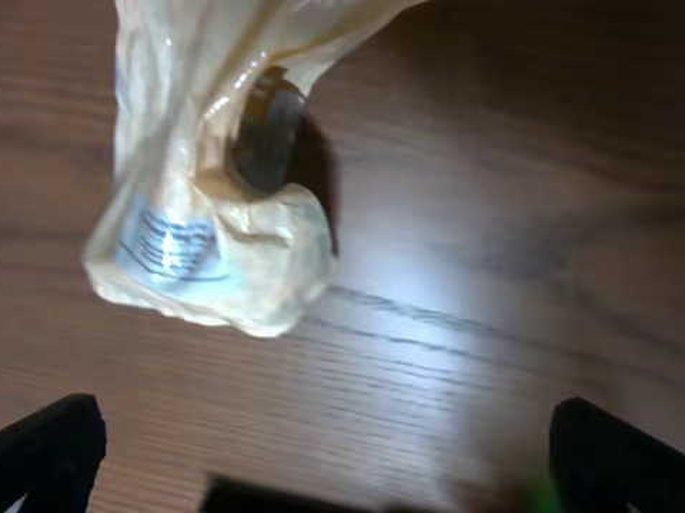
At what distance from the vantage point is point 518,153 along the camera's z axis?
0.638 ft

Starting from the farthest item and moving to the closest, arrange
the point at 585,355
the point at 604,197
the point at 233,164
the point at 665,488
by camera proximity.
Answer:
1. the point at 585,355
2. the point at 604,197
3. the point at 233,164
4. the point at 665,488

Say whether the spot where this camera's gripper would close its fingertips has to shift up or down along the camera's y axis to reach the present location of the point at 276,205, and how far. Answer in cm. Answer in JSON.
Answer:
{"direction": "up", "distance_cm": 5.2}

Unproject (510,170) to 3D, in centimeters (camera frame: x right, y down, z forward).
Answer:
(7.0, -3.6, 19.7)

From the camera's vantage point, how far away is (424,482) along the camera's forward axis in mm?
255

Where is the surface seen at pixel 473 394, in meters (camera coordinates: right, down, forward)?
(0.065, 0.069, 0.233)

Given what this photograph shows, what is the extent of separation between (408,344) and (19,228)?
0.215m

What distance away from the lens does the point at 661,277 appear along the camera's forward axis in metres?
0.202

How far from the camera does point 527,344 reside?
0.220 metres

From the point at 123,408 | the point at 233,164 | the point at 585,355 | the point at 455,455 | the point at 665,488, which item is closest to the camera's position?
the point at 665,488

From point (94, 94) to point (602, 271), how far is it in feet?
0.799

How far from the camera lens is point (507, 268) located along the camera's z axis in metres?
0.210

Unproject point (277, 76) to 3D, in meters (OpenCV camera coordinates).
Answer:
(-0.025, -0.071, 0.180)

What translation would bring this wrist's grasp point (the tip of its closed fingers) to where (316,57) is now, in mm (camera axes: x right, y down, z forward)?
(-4, -101, 61)

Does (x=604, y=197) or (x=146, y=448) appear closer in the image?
(x=604, y=197)

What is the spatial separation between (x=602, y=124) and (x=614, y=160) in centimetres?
1.5

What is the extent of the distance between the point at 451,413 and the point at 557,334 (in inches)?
2.60

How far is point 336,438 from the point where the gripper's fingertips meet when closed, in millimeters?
172

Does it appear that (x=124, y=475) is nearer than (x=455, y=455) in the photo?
No

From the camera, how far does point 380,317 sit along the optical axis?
227 millimetres

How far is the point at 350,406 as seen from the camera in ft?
0.809

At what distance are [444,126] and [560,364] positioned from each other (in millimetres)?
124

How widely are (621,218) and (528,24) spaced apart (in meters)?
0.088

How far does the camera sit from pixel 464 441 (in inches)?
9.55

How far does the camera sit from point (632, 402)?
0.222m

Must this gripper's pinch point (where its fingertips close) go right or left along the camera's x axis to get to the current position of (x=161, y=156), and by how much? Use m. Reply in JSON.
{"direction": "left", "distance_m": 0.061}

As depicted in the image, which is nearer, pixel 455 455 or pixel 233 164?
pixel 233 164
